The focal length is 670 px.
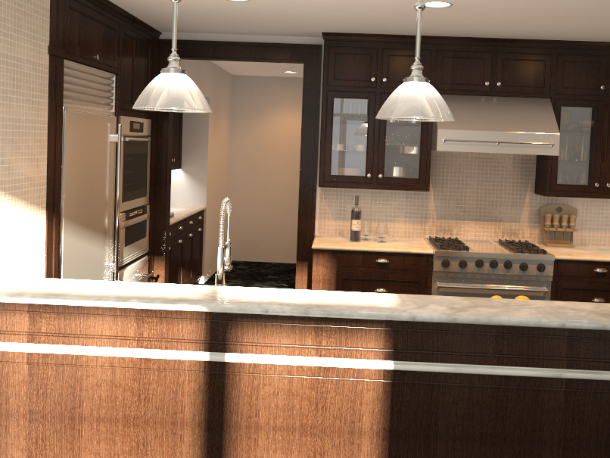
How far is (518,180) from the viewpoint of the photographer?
5643mm

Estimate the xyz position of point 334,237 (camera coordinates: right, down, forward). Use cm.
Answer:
(25, 7, 566)

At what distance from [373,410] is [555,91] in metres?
3.68

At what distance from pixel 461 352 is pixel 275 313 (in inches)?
27.5

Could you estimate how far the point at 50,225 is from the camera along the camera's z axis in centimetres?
376

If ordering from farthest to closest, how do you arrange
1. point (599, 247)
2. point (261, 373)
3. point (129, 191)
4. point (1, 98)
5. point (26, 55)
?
1. point (599, 247)
2. point (129, 191)
3. point (26, 55)
4. point (1, 98)
5. point (261, 373)

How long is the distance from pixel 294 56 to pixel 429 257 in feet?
6.69

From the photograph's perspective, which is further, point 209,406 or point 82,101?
point 82,101

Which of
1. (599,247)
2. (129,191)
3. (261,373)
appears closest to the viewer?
(261,373)

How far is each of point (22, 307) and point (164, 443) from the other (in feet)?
2.41

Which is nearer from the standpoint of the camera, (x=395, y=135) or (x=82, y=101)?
(x=82, y=101)

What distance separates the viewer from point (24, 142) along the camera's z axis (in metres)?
3.40

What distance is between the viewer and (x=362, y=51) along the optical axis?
5.29m

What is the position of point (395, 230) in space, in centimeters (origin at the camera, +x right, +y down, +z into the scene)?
(78, 1, 576)

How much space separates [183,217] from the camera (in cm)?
675

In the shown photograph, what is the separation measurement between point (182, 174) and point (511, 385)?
5.88 m

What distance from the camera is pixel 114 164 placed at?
4.75 m

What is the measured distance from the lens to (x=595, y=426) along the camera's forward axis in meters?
2.50

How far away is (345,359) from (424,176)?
3131 millimetres

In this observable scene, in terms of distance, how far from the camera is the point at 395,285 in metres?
5.22

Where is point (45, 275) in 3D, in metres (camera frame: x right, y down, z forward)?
(-1.43, 0.25, 3.76)

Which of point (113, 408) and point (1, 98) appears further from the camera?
point (1, 98)

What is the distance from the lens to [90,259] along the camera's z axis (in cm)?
441
